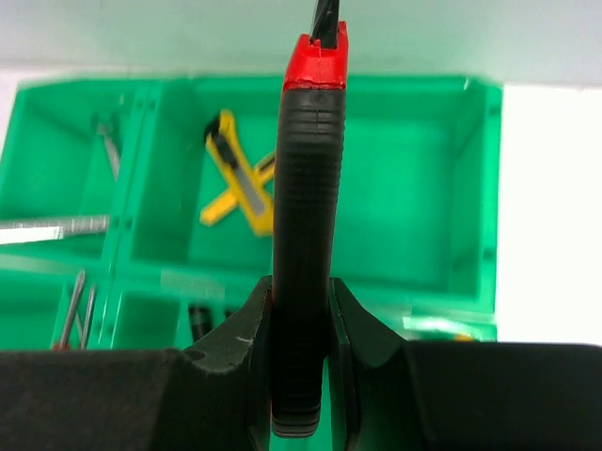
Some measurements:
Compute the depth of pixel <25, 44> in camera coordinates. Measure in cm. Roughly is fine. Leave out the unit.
35

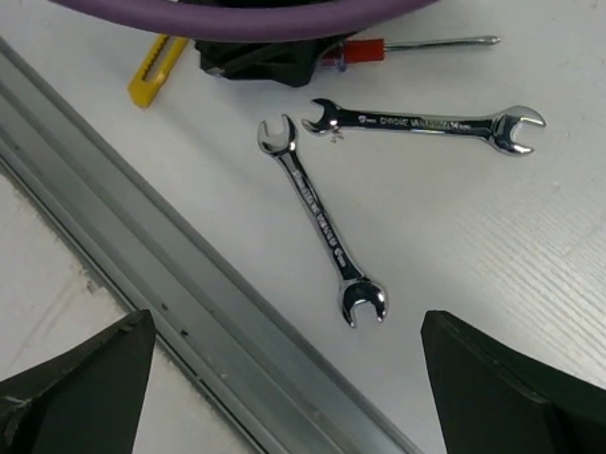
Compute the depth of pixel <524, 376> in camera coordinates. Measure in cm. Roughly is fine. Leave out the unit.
9

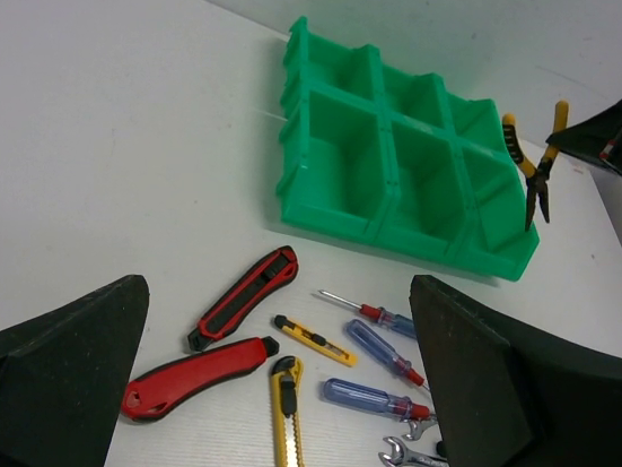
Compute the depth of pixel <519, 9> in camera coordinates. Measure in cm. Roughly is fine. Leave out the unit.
69

